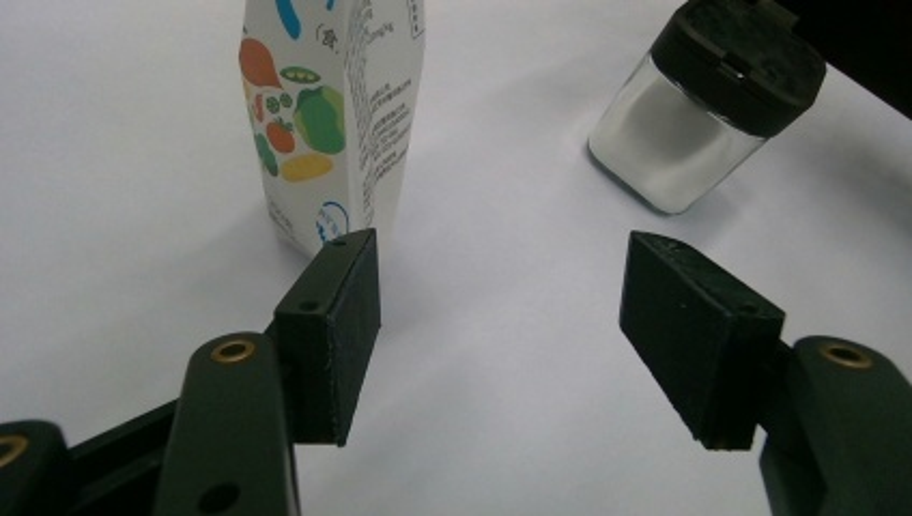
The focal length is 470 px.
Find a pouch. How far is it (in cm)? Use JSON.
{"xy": [330, 115], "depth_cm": 13.1}
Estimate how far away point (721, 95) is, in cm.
20.8
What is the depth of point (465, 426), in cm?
16.7
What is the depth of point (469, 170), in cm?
24.2
